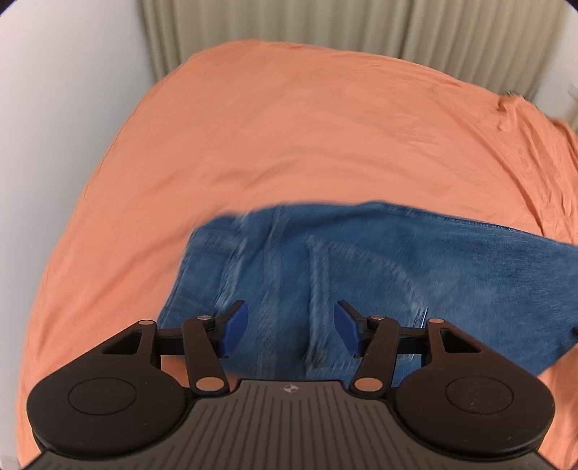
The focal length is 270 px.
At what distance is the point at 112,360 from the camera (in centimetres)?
6.2

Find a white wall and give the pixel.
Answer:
[65,72]

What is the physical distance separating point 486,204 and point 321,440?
1.559ft

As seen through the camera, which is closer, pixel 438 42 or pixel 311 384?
pixel 311 384

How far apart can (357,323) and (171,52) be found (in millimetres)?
1573

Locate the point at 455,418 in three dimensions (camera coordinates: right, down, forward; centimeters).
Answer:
(3.7, 3.9, 4.3)

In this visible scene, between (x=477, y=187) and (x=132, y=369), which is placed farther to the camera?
(x=477, y=187)

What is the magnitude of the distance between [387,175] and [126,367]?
38.9 centimetres

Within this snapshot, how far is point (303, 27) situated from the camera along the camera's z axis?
3.611ft

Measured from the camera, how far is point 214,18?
3.329 feet

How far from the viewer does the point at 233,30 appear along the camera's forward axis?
1.107 m

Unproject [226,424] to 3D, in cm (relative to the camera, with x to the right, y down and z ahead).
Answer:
(-1.4, 3.9, 4.7)

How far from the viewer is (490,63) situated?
101.2 cm

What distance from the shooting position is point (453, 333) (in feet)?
0.273

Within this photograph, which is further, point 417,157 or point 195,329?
point 417,157

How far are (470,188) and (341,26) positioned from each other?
1241mm

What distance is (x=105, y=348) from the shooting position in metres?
0.069

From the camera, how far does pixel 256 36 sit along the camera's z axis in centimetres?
114.8
